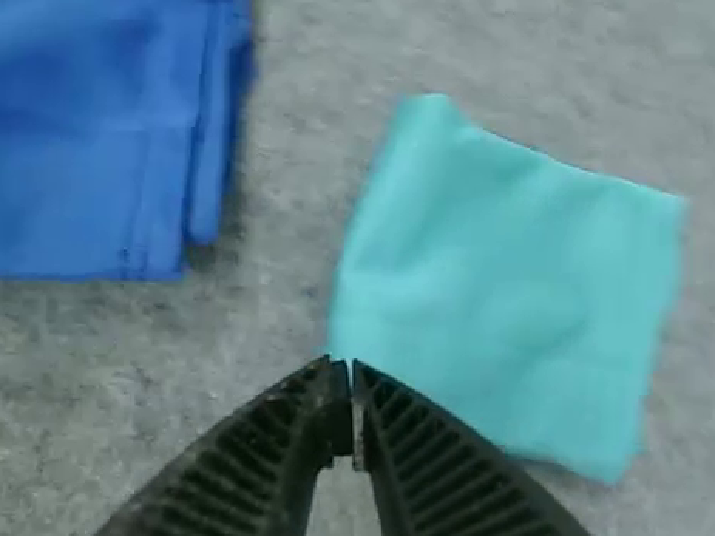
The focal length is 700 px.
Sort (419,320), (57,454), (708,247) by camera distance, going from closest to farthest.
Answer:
(57,454)
(419,320)
(708,247)

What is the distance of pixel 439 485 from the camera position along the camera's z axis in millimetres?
100

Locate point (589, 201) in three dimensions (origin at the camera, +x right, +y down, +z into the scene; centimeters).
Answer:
(11.7, -3.4, 34.9)

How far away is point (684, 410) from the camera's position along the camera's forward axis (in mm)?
385

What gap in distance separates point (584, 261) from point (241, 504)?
280 mm

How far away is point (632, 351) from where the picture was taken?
1.127 ft

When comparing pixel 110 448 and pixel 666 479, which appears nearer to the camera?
pixel 110 448

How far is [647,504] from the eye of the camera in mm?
362

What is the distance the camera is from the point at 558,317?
0.332m

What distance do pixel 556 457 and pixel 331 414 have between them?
0.221 m

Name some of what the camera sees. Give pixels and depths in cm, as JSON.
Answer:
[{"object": "blue shirt", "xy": [68, 111], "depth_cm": 26.7}, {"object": "folded teal shirt", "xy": [515, 298], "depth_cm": 32.6}]

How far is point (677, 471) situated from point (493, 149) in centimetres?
20.5

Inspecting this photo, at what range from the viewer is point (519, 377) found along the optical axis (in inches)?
12.48

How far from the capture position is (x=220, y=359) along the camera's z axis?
286mm

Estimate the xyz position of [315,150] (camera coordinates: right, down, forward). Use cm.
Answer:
(-1.9, -5.3, 32.0)

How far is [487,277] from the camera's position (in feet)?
1.062

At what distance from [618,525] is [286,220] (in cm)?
22.9

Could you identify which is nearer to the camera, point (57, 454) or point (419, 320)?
point (57, 454)
